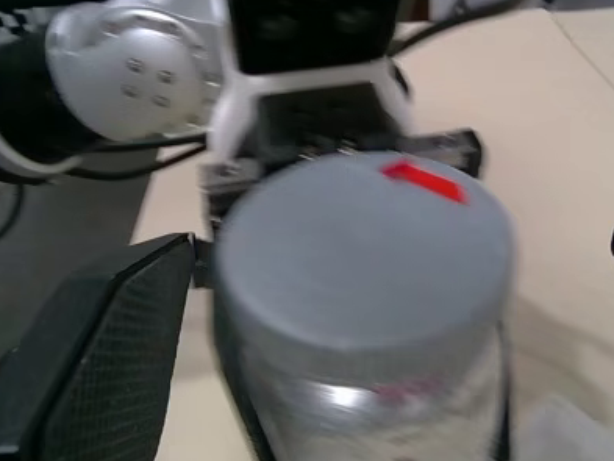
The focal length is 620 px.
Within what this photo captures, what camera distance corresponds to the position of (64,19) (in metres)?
0.25

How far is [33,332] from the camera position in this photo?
0.230 feet

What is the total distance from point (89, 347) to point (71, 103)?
0.21 meters

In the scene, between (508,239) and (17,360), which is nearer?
(17,360)

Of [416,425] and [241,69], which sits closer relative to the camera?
[416,425]

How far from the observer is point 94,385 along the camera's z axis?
6.9cm

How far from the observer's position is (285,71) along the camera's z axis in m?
0.17

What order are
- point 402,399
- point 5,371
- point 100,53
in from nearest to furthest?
1. point 5,371
2. point 402,399
3. point 100,53

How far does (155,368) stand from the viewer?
87 millimetres

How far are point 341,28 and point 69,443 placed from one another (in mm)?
121

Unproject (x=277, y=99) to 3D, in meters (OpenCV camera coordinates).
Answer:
(-0.009, -0.038, 0.178)

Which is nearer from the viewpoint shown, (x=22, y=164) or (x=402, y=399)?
(x=402, y=399)

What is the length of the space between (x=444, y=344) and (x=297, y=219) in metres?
0.03

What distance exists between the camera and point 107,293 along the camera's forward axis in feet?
0.25

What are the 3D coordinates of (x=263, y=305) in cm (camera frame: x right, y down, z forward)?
(-0.7, 1.1, 9.4)

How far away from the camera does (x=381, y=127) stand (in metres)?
0.17

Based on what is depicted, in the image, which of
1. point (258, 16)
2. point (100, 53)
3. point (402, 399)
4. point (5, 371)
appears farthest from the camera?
point (100, 53)

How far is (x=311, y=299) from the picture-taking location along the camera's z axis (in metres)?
0.09

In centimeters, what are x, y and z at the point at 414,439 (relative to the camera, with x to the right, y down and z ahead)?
(1.8, 3.4, 10.3)

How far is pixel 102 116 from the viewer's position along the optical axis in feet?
0.85

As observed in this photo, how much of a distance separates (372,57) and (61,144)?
16.6 cm

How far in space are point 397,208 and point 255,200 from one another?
0.03 meters

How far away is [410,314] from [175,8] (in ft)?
0.61
